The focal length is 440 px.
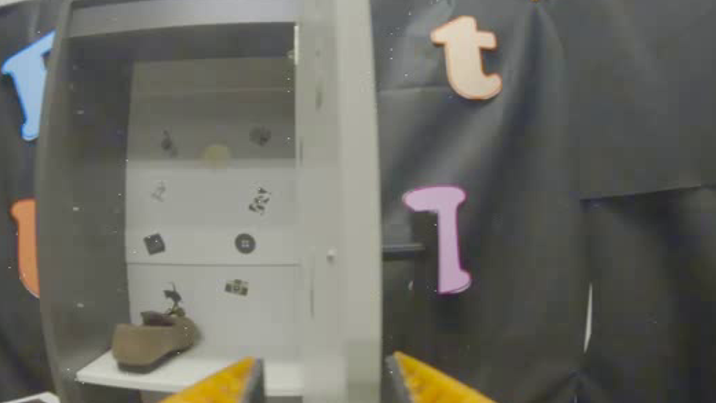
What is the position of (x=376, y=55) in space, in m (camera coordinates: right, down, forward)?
(0.054, -0.431, 1.091)

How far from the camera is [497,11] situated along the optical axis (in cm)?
111.5

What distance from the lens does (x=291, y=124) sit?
79.9cm

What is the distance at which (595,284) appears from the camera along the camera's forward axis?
39.93 inches

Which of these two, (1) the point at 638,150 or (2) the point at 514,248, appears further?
(2) the point at 514,248

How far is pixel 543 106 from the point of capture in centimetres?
109.0

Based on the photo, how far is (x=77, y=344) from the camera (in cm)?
52.0

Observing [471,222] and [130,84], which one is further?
[471,222]

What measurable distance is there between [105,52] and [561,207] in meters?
1.08

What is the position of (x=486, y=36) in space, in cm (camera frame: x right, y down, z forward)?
(36.1, -51.0, 109.8)

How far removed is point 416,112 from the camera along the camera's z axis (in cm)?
107.2

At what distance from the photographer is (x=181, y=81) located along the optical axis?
776 mm

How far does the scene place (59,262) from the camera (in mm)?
501

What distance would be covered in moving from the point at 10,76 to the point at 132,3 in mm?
789

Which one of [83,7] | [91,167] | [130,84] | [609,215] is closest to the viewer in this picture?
[83,7]

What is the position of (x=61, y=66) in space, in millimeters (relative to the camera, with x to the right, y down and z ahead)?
(-412, -216, 491)

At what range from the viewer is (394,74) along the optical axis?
1.09 metres

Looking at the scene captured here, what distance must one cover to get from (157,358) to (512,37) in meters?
1.20

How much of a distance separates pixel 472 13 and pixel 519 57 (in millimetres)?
197

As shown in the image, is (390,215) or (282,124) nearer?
(282,124)

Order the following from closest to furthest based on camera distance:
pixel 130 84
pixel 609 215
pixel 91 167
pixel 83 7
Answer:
pixel 83 7 → pixel 91 167 → pixel 130 84 → pixel 609 215

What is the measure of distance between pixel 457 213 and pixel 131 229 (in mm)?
732

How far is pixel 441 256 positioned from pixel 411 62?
567mm
